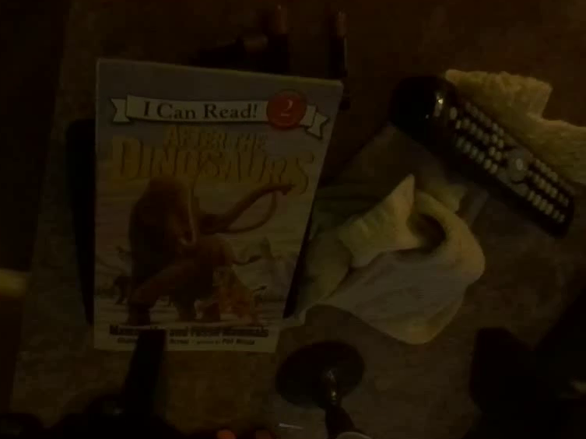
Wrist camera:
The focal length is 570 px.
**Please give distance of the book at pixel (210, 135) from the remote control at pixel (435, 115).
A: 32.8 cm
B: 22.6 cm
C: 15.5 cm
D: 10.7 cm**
C: 15.5 cm

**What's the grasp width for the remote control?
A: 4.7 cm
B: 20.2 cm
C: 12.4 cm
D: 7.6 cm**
A: 4.7 cm

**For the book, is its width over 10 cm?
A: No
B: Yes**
B: Yes

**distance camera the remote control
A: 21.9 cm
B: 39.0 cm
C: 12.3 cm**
B: 39.0 cm

